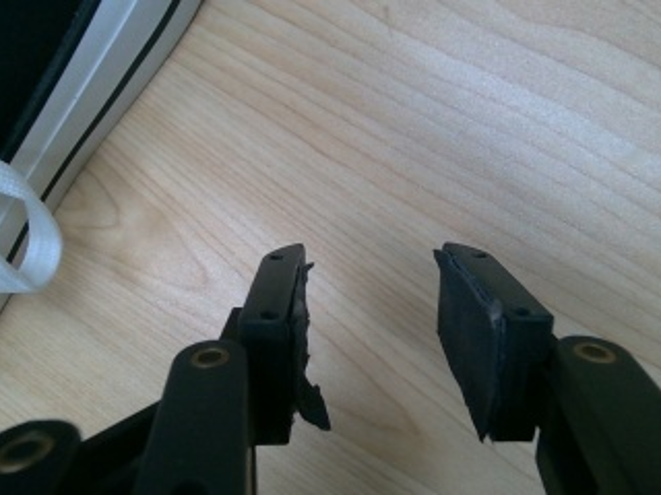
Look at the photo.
What's the depth to pixel <168, 217> in cm?
14.7 centimetres
For the log: distance between pixel <484, 227> and pixel <201, 135> in cm?
9.4 centimetres
How far is pixel <201, 135> from me, looking through this camera in cm?
14.6 centimetres
Give the depth of pixel <116, 180> relative to the camera. Use cm.
14.9 centimetres
How far is pixel <393, 244> from me, looking through this camera in cm?
13.8 centimetres
So how far is pixel <434, 232> from pixel <393, 244> in cm?
1.3 centimetres
